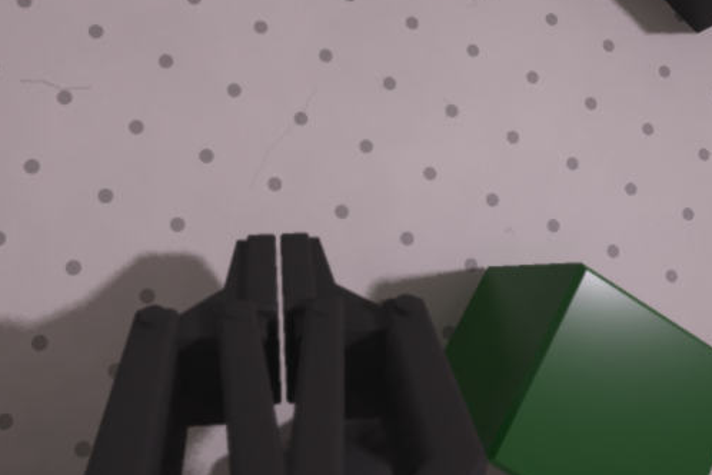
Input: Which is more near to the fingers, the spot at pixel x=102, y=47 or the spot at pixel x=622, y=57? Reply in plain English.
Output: the spot at pixel x=102, y=47
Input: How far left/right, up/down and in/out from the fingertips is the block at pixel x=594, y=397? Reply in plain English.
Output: The block at pixel x=594, y=397 is 6.4cm right, 1.3cm down and 2.5cm back.
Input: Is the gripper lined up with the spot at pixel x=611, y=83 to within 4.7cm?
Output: No.
